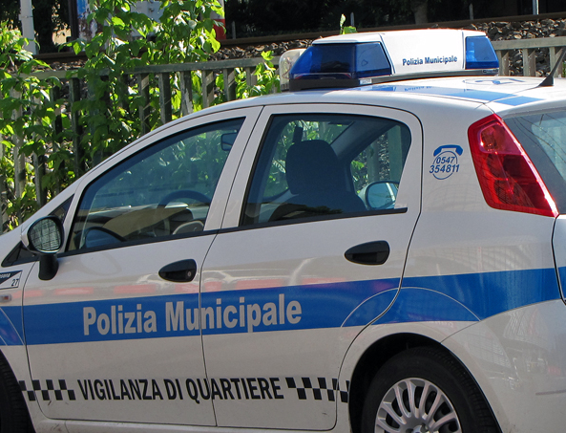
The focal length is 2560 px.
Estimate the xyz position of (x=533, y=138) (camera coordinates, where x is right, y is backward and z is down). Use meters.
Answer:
(0.94, -9.56, -0.29)

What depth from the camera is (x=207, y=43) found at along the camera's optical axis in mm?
18373

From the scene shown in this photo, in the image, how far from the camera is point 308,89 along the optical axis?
37.5 ft

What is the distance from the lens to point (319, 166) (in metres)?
10.5

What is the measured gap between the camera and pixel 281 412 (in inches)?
412

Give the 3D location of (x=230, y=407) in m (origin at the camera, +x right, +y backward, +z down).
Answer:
(-0.22, -10.79, 0.80)

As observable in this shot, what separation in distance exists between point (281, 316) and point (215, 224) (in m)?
0.74

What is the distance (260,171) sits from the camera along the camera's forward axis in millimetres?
10829

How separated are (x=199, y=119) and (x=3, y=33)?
27.1 ft

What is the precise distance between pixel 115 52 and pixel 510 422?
9410 millimetres

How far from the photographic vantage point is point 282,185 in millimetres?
10654

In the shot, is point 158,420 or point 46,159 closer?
point 158,420

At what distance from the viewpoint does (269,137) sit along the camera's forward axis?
430 inches

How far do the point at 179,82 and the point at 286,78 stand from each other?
4994 millimetres

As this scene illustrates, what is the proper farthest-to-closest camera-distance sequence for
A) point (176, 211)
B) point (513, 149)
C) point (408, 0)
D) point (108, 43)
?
point (408, 0), point (108, 43), point (176, 211), point (513, 149)

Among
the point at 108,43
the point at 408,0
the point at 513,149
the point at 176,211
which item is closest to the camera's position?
the point at 513,149

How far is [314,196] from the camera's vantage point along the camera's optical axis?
10416mm

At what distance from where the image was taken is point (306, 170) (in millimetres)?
10557

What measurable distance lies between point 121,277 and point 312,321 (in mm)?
1492

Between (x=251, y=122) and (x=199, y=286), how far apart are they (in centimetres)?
77

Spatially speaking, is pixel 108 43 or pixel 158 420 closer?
pixel 158 420

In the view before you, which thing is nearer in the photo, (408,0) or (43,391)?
(43,391)

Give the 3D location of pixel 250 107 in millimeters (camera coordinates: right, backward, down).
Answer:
(-141, -11167, -474)
